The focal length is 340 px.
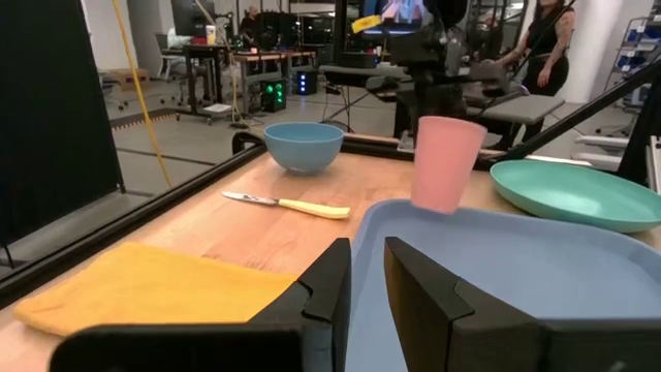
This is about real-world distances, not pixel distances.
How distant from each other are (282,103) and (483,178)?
15.677 ft

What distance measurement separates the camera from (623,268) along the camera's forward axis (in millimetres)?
399

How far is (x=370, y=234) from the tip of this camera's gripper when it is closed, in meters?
0.312

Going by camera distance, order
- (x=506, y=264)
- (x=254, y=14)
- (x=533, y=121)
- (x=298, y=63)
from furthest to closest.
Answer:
(x=298, y=63)
(x=254, y=14)
(x=533, y=121)
(x=506, y=264)

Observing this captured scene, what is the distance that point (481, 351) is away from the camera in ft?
0.159

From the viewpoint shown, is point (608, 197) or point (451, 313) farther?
point (608, 197)

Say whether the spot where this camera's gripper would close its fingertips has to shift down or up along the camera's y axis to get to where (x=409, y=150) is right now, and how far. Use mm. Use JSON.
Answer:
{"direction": "up", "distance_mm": 109}

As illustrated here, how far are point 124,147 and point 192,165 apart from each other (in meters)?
1.054

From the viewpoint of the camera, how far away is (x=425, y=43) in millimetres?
382

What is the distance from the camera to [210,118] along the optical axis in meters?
4.591

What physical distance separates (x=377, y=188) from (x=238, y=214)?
0.815ft

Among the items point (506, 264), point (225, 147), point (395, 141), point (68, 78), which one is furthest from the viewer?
point (225, 147)

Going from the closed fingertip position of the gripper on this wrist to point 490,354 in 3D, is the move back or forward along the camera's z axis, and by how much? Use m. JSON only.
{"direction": "back", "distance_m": 0.063}

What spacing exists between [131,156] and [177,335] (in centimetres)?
377.5

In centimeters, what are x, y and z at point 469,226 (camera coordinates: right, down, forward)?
(19.5, 5.3, 47.9)

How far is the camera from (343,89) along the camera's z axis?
4.402ft

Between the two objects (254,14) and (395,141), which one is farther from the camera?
(254,14)

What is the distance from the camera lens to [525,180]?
0.630 meters

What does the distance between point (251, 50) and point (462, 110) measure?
454.5 cm

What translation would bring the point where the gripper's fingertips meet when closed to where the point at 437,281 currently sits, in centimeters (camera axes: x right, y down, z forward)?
(1.3, 0.1, -3.6)

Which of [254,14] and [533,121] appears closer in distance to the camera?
[533,121]

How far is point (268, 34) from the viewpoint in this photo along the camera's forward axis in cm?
449.5

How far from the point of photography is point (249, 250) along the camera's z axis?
413 millimetres

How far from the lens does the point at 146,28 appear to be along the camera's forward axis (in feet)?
16.119

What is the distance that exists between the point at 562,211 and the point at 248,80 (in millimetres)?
4799

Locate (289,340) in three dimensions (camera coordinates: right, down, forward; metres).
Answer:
(-0.005, 0.016, 0.035)

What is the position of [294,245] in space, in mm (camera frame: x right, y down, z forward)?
(-49, 71, 427)
